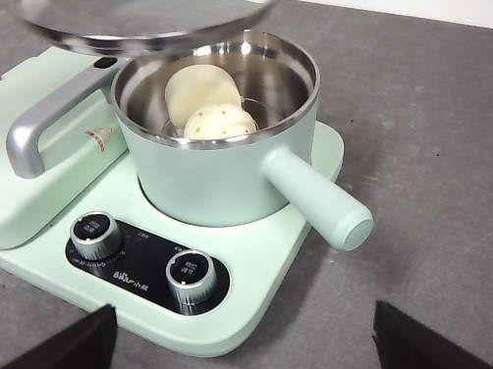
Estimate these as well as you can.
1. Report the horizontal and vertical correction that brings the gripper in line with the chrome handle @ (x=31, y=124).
16.0 centimeters to the left / 1.2 centimeters up
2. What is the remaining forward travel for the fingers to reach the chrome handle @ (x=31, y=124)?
approximately 23.3 centimeters
